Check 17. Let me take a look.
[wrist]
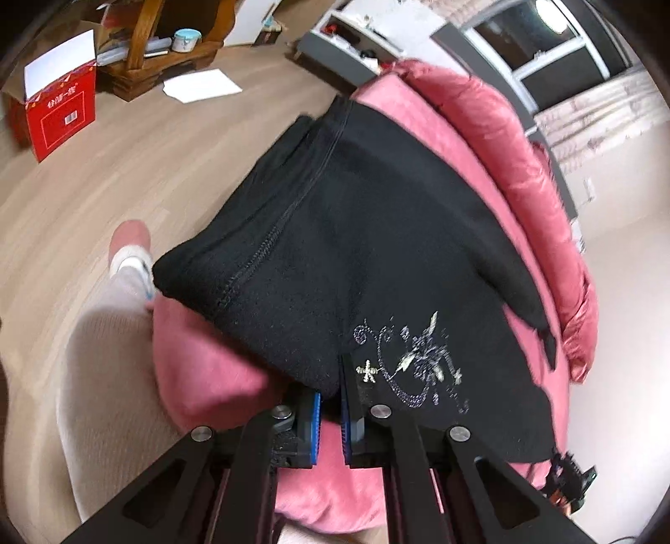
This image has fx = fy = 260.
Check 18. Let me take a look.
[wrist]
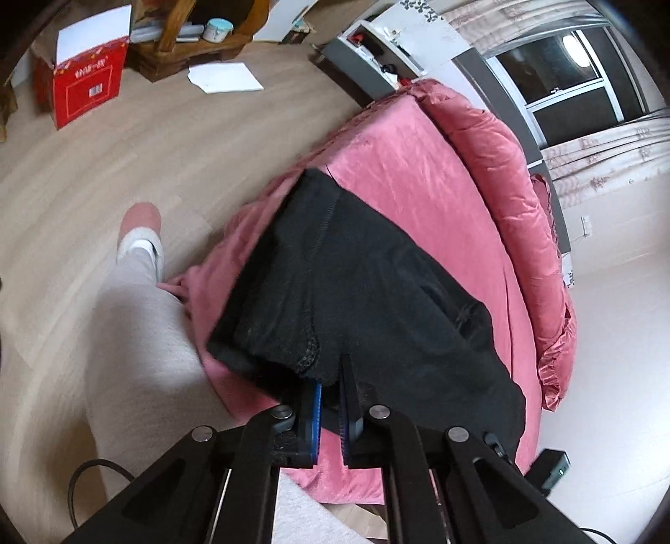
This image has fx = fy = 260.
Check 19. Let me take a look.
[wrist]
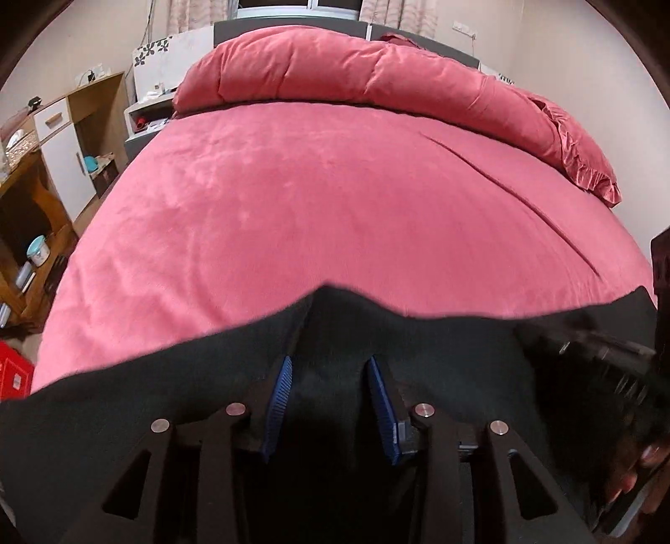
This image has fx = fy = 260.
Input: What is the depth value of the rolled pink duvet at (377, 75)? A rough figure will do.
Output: 399 mm
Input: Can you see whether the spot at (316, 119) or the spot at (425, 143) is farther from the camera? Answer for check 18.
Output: The spot at (316, 119)
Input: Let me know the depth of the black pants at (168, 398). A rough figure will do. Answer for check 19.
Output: 98 mm
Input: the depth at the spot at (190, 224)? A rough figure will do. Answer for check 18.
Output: 596 mm
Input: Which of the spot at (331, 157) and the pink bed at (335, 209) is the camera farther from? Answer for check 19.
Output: The spot at (331, 157)
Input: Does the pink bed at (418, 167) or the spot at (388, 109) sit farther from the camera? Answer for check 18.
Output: The spot at (388, 109)
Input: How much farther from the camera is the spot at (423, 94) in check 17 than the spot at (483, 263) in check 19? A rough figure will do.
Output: 347 mm
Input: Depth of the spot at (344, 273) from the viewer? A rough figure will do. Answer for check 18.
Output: 204 mm
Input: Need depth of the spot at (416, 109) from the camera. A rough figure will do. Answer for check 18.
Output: 567 mm
